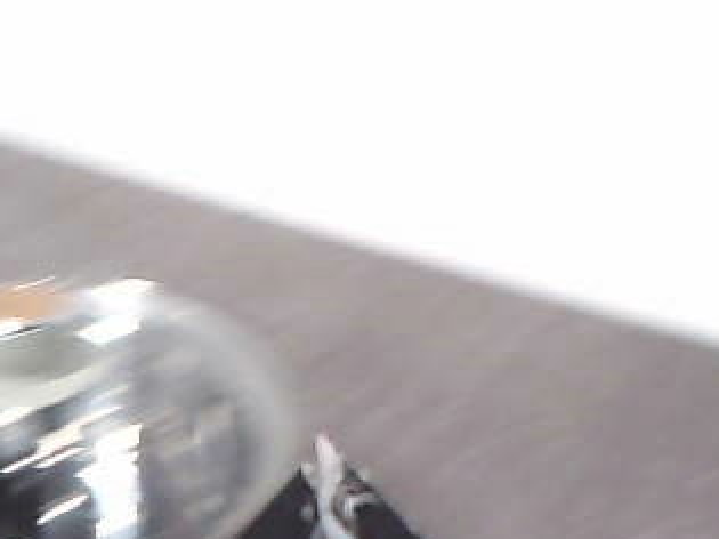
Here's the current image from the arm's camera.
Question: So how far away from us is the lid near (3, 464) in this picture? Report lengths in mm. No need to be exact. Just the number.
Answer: 509

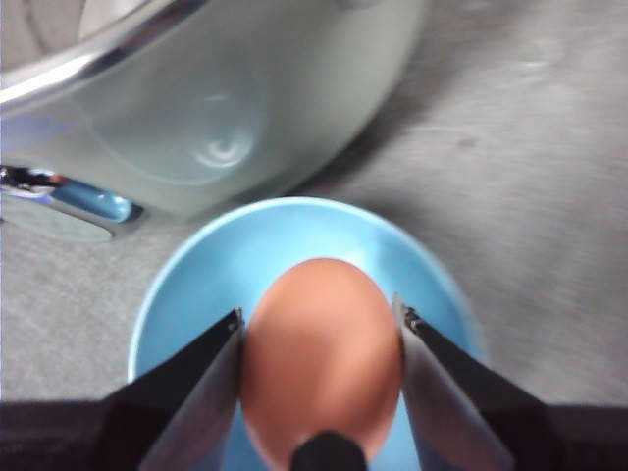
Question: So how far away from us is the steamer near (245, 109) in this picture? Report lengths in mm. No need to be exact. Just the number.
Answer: 125

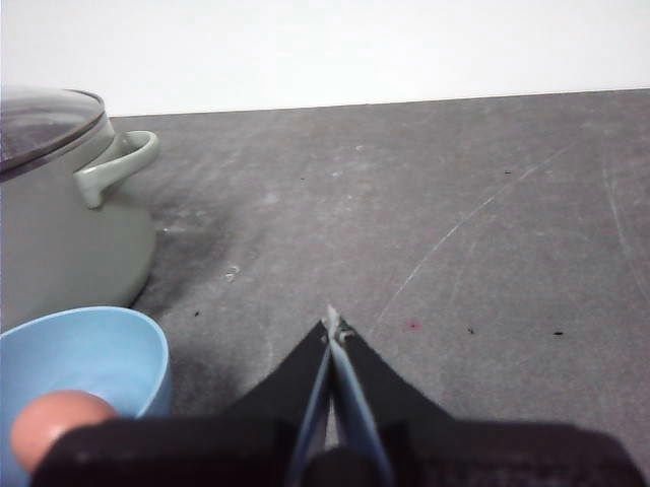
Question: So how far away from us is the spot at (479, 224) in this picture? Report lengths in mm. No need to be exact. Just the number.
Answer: 406

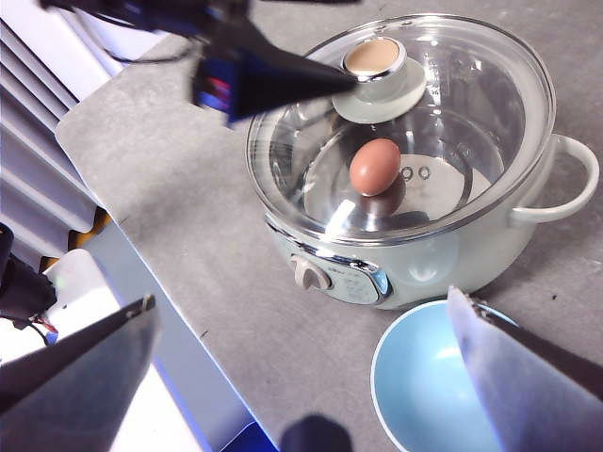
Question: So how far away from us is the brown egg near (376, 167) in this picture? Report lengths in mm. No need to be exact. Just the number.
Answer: 378

